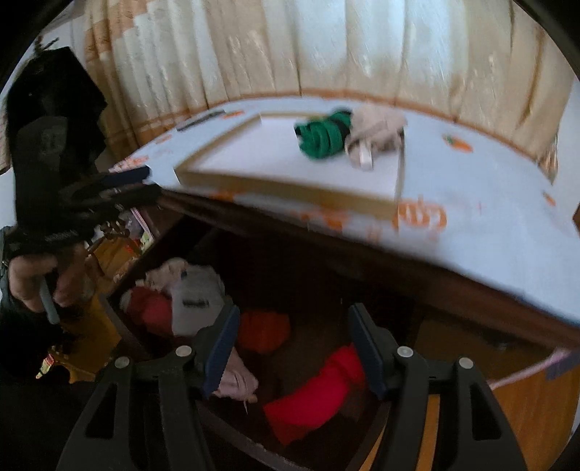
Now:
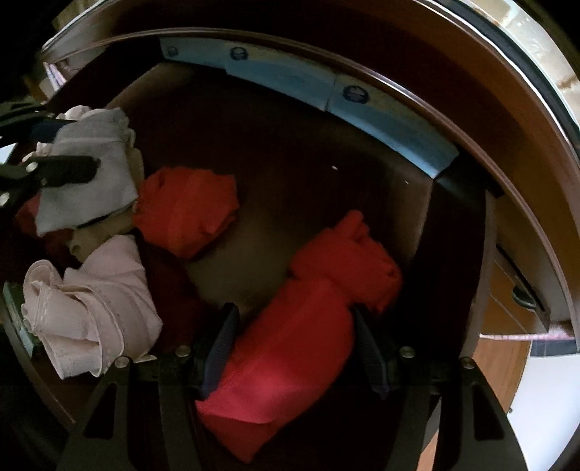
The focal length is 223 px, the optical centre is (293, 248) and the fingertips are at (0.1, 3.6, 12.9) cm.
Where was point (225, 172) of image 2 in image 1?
[283, 313]
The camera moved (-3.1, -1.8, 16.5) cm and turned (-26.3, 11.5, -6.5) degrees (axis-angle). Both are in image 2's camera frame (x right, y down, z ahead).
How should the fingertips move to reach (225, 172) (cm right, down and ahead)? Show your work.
Match in image 1: (283, 313)
Lens distortion: too large to triangulate
Depth ≈ 14.3 cm
Right of the camera ≈ -4.7 cm
Down from the camera ≈ -5.2 cm
From the fingertips = (right, down, depth) - fingertips = (-4.7, -5.2, 14.3) - (0.1, 3.6, 12.9) = (-4.8, -8.8, 1.4) cm
Between the fingers? no
